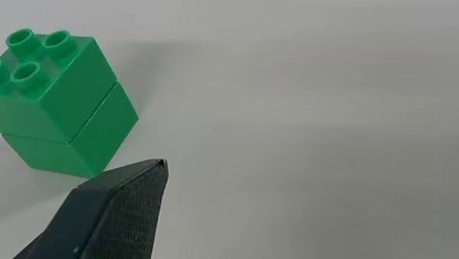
- the green cube breadth: 0.05 m
